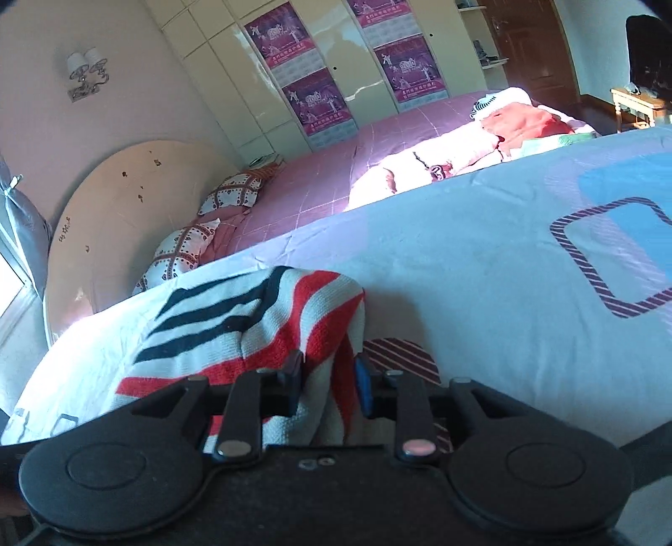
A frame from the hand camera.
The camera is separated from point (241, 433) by 0.06 m.
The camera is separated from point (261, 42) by 1.75 m.
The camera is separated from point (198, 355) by 0.18 m.
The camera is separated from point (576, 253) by 0.16 m.
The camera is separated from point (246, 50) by 1.79 m.
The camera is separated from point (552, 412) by 0.11 m.
